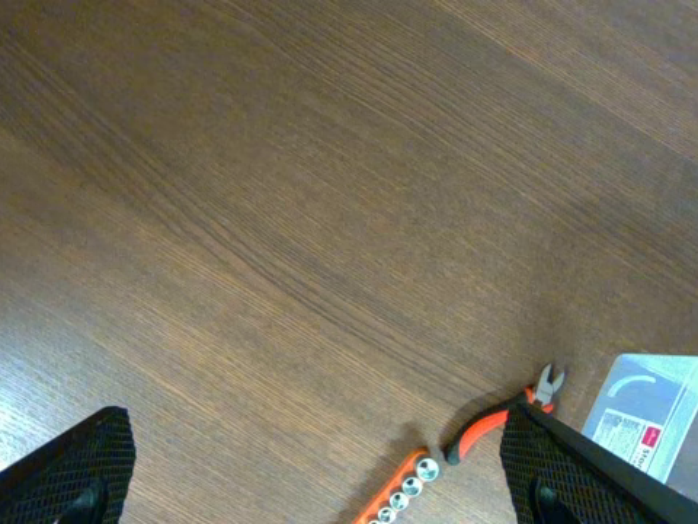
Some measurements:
How far must the arm move sideways so the gripper is aligned with the container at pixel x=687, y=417? Reply in plain English.
Maybe 21.4cm right.
Estimate the distance from the camera to the container. Reply in plain English.
About 27.4cm.
